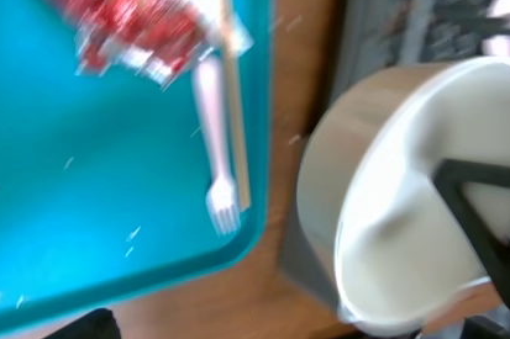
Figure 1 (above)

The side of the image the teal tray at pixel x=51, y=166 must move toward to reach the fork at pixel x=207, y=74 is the right.
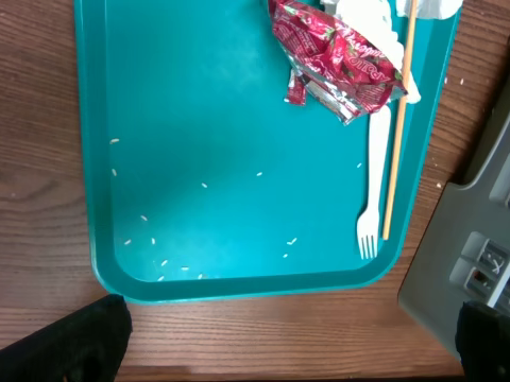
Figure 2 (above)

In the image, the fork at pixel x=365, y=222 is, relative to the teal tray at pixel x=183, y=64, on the right.
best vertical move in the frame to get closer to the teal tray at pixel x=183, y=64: up
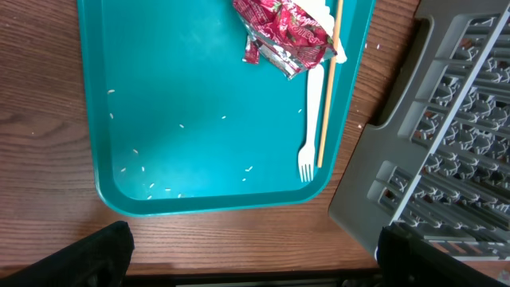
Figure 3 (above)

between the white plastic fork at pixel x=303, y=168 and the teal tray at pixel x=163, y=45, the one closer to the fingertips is the teal tray.
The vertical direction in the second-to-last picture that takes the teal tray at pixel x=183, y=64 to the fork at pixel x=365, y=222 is down.
